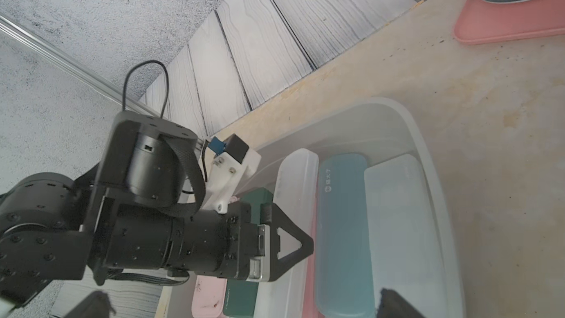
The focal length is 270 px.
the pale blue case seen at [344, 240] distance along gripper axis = 0.202 meters.
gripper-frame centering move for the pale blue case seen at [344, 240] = Right: 0.127 meters, down: 0.183 meters.
